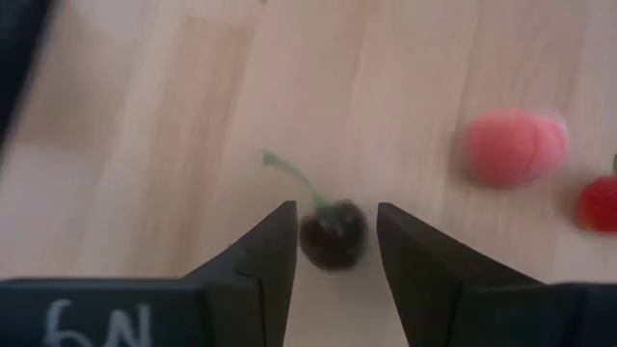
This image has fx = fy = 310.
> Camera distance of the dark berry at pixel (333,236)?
Looks like 103 millimetres.
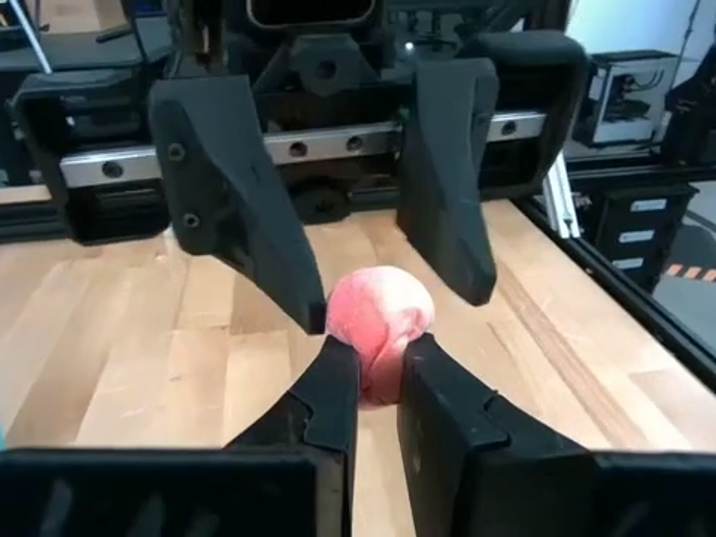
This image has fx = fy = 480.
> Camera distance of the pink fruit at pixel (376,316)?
Looks like 99 millimetres.
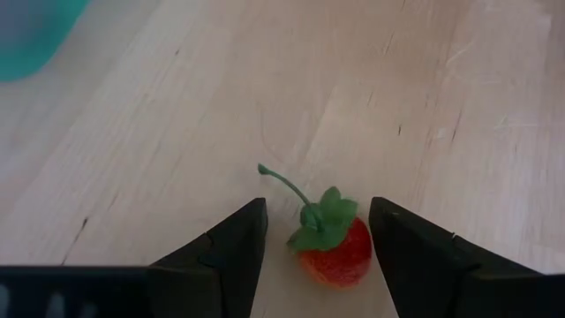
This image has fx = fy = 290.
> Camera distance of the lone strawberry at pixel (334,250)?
Looks like 96 millimetres.
